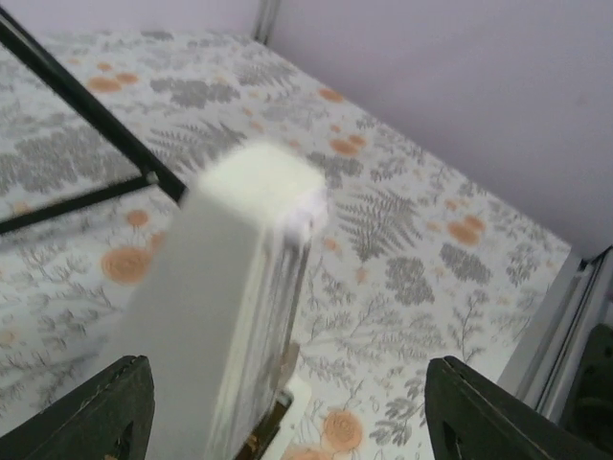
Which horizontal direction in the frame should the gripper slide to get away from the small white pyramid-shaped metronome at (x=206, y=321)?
right
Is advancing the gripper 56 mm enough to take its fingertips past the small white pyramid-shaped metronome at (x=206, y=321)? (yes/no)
yes
